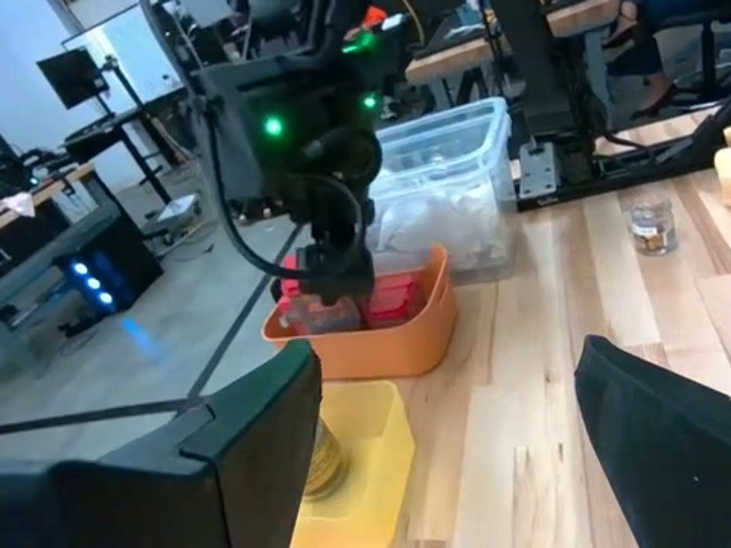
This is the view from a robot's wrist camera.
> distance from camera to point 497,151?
572mm.
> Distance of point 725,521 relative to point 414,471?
395mm.
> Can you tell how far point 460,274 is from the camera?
627mm.
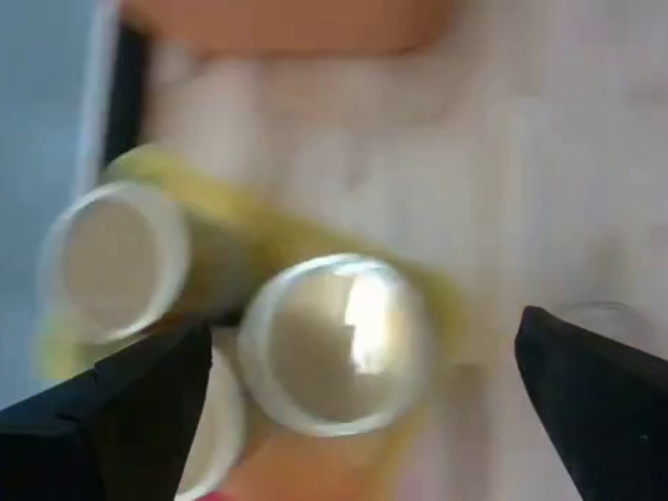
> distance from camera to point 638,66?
241mm.
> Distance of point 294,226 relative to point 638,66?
203mm.
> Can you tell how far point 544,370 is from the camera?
94mm.
